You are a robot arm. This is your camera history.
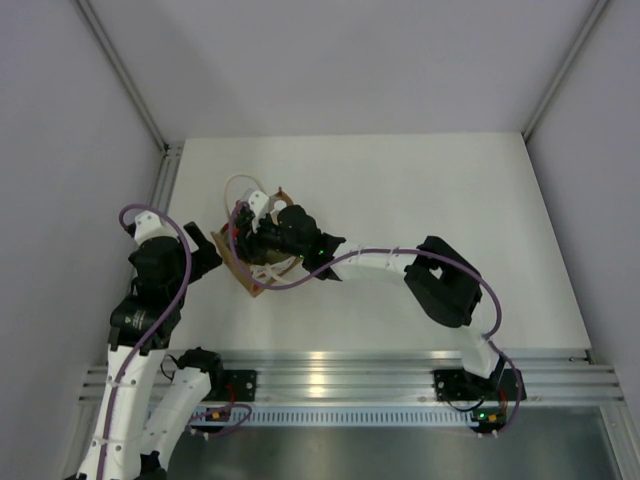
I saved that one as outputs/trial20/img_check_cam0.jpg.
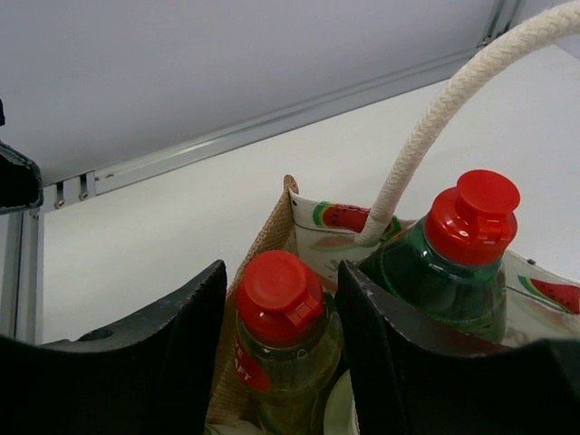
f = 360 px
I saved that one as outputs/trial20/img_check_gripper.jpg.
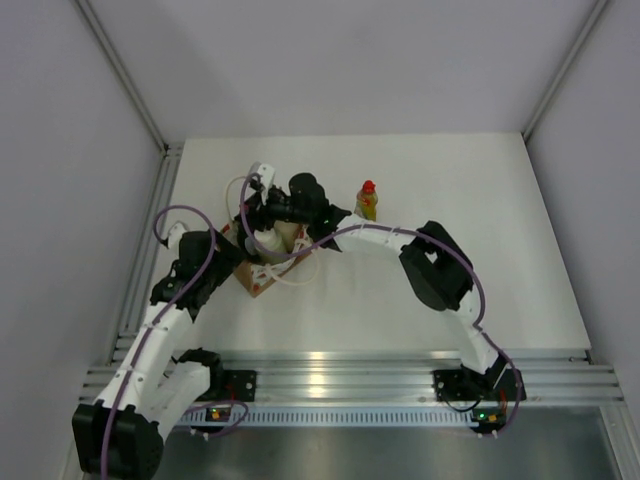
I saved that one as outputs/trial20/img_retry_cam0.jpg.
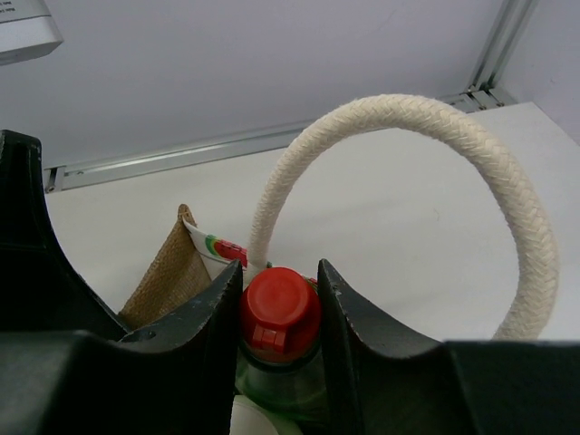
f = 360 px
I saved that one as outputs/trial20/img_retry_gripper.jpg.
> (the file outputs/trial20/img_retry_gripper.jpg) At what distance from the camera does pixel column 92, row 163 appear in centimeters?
About 46.5 cm.
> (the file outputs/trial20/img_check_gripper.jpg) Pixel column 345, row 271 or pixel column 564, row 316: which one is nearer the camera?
Pixel column 345, row 271.
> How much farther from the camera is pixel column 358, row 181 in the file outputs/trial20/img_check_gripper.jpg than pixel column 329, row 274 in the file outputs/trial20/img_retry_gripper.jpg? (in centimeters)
26.1 cm.
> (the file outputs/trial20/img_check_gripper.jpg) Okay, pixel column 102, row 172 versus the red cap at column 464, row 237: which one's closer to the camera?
The red cap at column 464, row 237.
